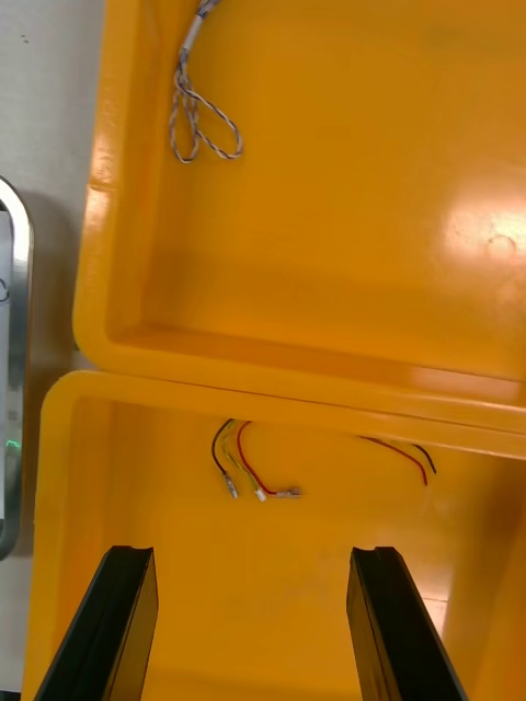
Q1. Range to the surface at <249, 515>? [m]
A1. Seen from the camera, the surface at <249, 515> lies at a depth of 0.311 meters.

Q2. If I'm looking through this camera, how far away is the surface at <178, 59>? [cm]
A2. The distance from the camera to the surface at <178, 59> is 25.6 centimeters.

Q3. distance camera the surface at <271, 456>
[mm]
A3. The camera is separated from the surface at <271, 456> by 305 millimeters.

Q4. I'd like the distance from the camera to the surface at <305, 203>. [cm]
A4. The z-distance from the camera to the surface at <305, 203> is 27.6 centimeters.

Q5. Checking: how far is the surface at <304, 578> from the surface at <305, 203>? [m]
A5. The direct distance between the surface at <304, 578> and the surface at <305, 203> works out to 0.268 meters.

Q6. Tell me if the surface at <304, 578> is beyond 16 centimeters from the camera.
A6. Yes.

